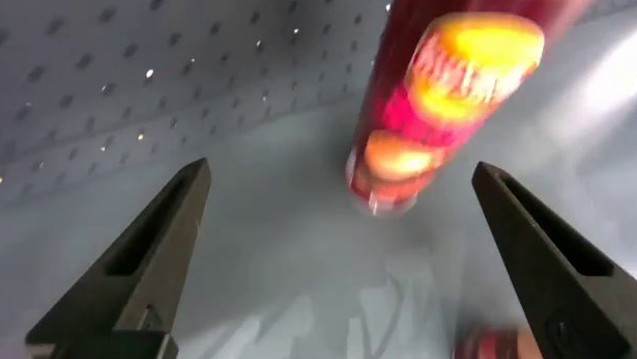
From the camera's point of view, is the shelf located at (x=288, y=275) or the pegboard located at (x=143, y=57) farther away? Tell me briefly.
It would be the shelf.
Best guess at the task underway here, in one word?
Grasping
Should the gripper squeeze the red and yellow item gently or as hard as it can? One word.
Gently
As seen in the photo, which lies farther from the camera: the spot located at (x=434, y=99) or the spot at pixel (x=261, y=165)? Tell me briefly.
the spot at pixel (x=261, y=165)
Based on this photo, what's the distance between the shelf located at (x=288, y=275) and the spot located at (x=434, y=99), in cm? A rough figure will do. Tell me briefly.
That's roughly 17 centimetres.
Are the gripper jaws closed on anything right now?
No, they're open
